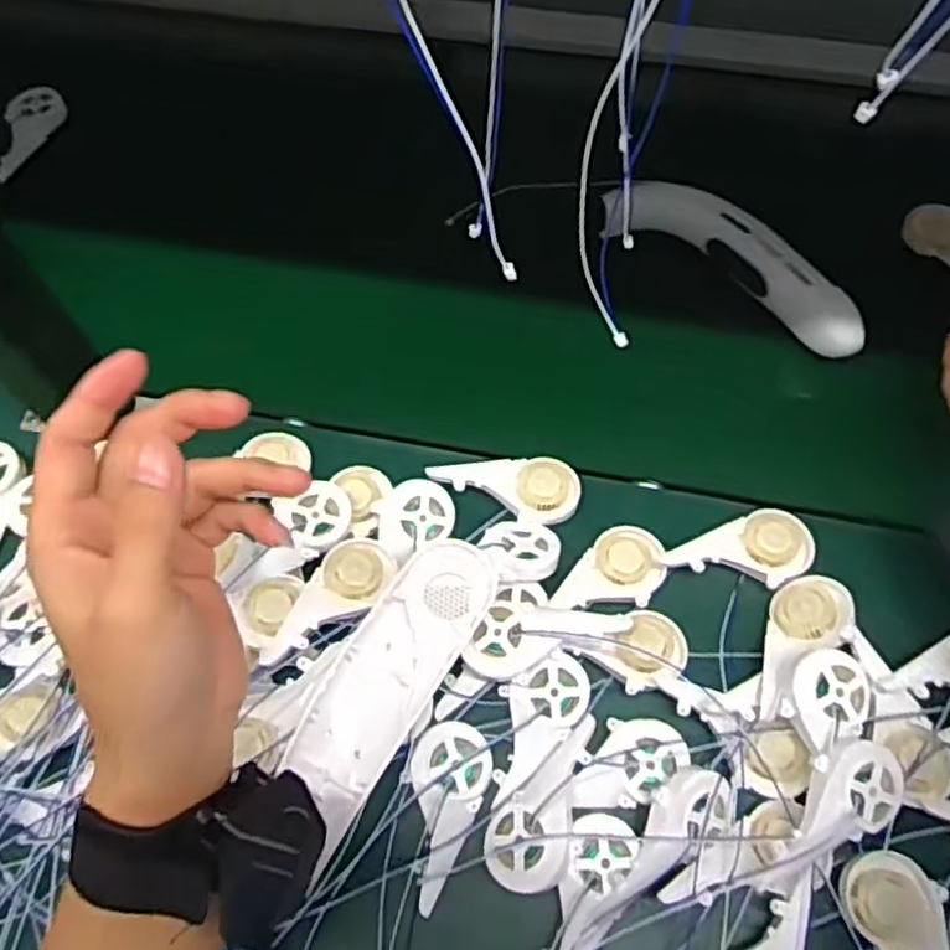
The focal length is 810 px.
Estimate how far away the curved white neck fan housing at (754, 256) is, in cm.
57.8
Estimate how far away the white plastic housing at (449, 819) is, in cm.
43.5
